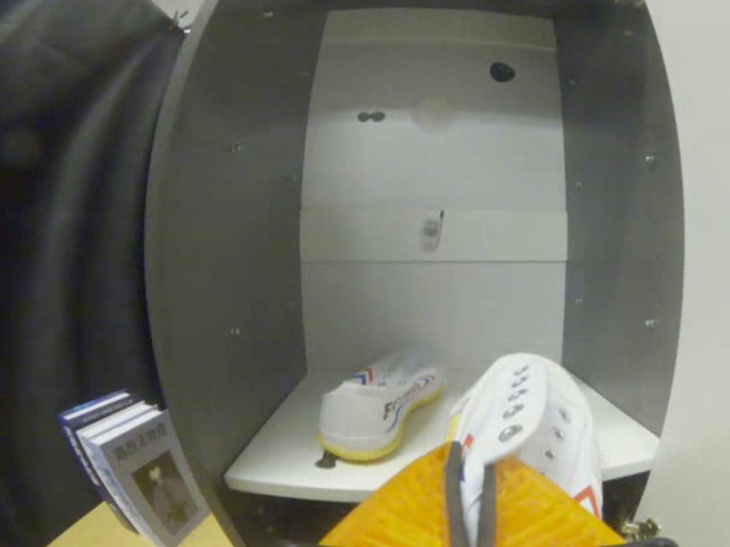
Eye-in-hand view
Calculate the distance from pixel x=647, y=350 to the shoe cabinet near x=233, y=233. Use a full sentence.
The distance separating pixel x=647, y=350 and the shoe cabinet near x=233, y=233 is roughly 36.0 centimeters.
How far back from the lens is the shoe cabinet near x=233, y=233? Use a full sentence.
Seen from the camera, the shoe cabinet near x=233, y=233 lies at a depth of 31.5 centimeters.
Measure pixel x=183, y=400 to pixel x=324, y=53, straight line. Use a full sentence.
The vector from pixel x=183, y=400 to pixel x=324, y=53 has a length of 51.0 centimeters.
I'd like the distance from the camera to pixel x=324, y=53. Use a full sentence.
From where the picture was taken, pixel x=324, y=53 is about 48.7 centimeters away.
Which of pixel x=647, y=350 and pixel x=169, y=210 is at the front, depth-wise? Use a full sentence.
In this photo, of pixel x=647, y=350 and pixel x=169, y=210, the one closer to the camera is pixel x=169, y=210.
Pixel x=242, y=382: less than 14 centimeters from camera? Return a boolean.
false
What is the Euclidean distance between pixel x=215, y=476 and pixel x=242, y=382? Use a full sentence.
Pixel x=215, y=476 and pixel x=242, y=382 are 9.6 centimeters apart.
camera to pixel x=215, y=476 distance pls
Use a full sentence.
In this image, the depth of pixel x=215, y=476 is roughly 23.8 centimeters.
